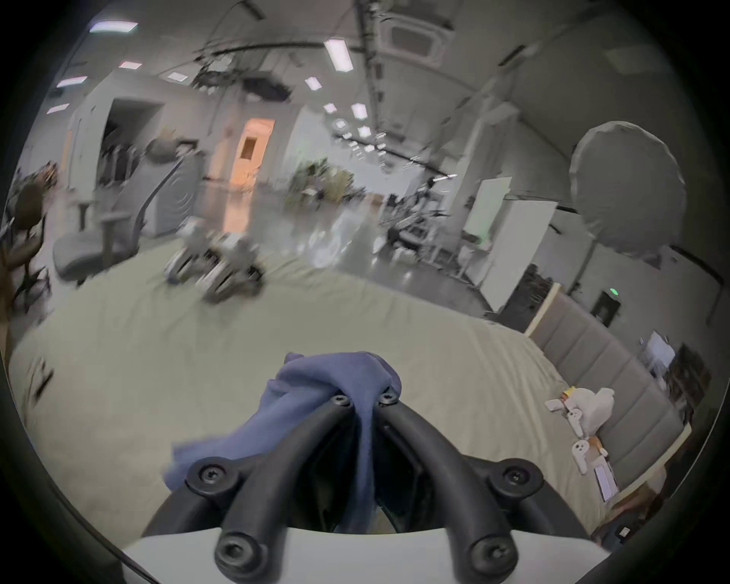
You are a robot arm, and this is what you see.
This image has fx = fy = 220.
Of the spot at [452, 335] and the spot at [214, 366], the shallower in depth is the spot at [214, 366].
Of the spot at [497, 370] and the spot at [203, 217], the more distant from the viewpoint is the spot at [203, 217].
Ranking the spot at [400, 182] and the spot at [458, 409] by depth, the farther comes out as the spot at [400, 182].
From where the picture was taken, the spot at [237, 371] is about 38.8 centimeters away.
